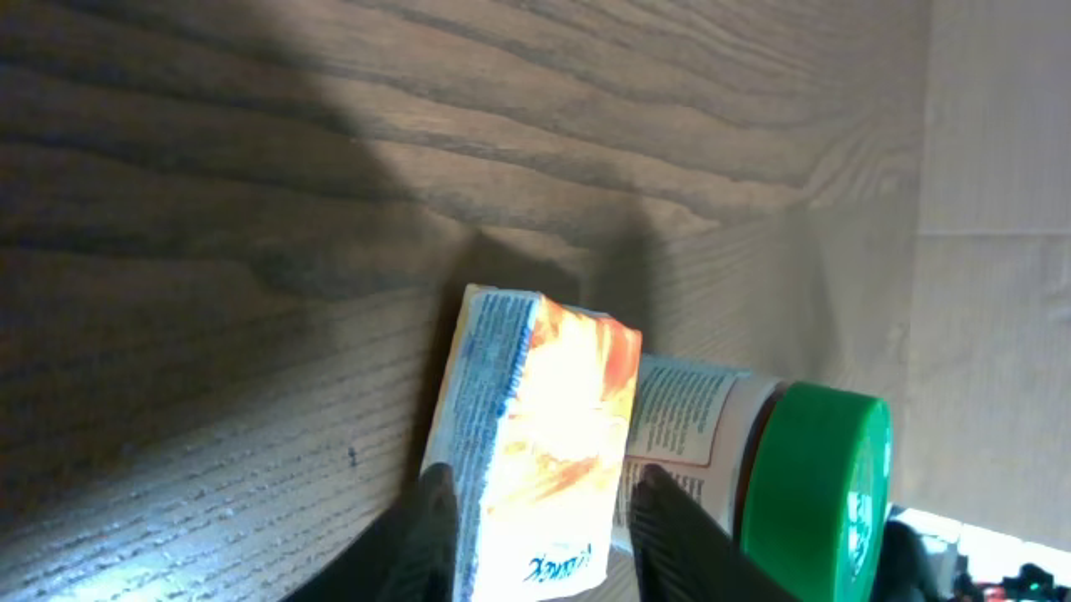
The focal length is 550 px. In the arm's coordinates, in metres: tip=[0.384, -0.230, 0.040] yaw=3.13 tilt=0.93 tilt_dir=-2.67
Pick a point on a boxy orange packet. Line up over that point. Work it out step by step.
Boxy orange packet: pixel (532, 410)
Spot straight below the gripper: (375, 434)
Error right in the image ≈ 0.017 m
Error up in the image ≈ 0.009 m
Image right, in the arm's axes = (cos(yaw), sin(yaw)) = (cos(3.13), sin(3.13)) = (-1.000, 0.012)
Image up, in the arm's axes = (-sin(yaw), cos(yaw)) = (-0.012, -1.000)
Move = error right · image right + error up · image up = 0.017 · (-1.000, 0.012) + 0.009 · (-0.012, -1.000) = (-0.017, -0.009) m
Target = tip + move = (0.384, -0.230) + (-0.017, -0.009) = (0.367, -0.239) m
Distance to move = √((-0.017)² + (-0.009)²) = 0.019 m
Lined up to begin with (within 0.02 m)? 0.019 < 0.02, so yes
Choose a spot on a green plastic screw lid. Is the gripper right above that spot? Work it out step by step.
Green plastic screw lid: pixel (812, 527)
Spot straight below the gripper: (375, 434)
Error right in the image ≈ 0.061 m
Error up in the image ≈ -0.019 m
Image right, in the arm's axes = (cos(yaw), sin(yaw)) = (cos(3.13), sin(3.13)) = (-1.000, 0.012)
Image up, in the arm's axes = (-sin(yaw), cos(yaw)) = (-0.012, -1.000)
Move = error right · image right + error up · image up = 0.061 · (-1.000, 0.012) + (-0.019) · (-0.012, -1.000) = (-0.061, 0.020) m
Target = tip + move = (0.384, -0.230) + (-0.061, 0.020) = (0.323, -0.210) m
Distance to move = √((-0.061)² + 0.020²) = 0.064 m
Lined up (within 0.02 m)? 0.064 ≥ 0.02, so no
